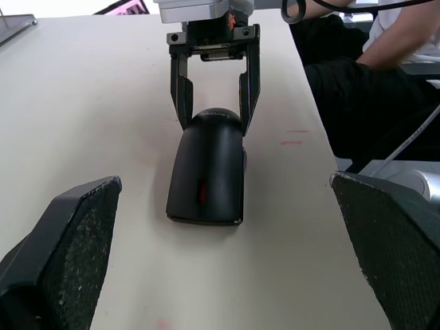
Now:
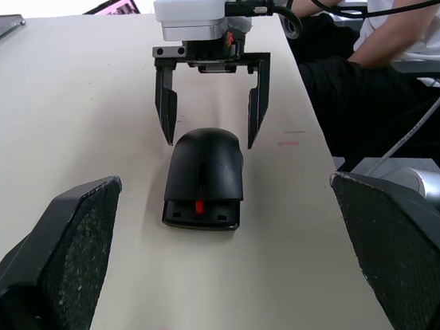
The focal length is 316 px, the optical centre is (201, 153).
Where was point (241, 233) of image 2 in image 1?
[243, 229]
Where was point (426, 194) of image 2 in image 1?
[431, 196]
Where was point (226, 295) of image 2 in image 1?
[226, 290]
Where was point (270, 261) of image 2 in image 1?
[270, 258]
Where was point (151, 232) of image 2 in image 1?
[154, 228]
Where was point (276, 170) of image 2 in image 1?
[278, 170]
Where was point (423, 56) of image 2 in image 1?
[433, 58]
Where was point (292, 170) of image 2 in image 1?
[294, 169]
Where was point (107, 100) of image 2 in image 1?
[114, 98]
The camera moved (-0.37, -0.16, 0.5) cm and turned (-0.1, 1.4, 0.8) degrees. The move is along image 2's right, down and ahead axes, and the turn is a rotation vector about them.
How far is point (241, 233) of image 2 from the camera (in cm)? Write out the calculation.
In image 1: (243, 229)
Lens distortion: small
Without the rotation = (243, 229) rotated by (0.1, -1.4, -0.8) degrees = (236, 228)
Disparity in x = 236 − 241 = -5 px, too small to triangulate
Depth by eye ≈ 23.0 cm
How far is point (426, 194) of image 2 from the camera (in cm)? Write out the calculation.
In image 1: (431, 196)
Lens distortion: small
Without the rotation = (431, 196) rotated by (0.1, -1.4, -0.8) degrees = (420, 192)
Disparity in x = 420 − 426 = -6 px, too small to triangulate
Depth by eye ≈ 39.5 cm
